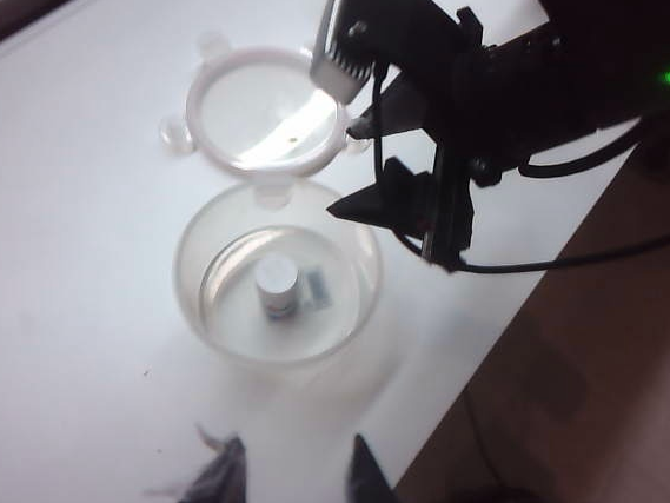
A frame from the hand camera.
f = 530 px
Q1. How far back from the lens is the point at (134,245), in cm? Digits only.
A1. 47.5

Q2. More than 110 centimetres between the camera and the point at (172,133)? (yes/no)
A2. No.

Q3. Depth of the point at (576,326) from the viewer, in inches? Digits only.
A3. 48.9

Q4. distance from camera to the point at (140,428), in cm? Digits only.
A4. 41.5

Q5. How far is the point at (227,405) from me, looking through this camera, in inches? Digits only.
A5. 16.8

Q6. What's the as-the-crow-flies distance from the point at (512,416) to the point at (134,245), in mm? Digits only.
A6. 945

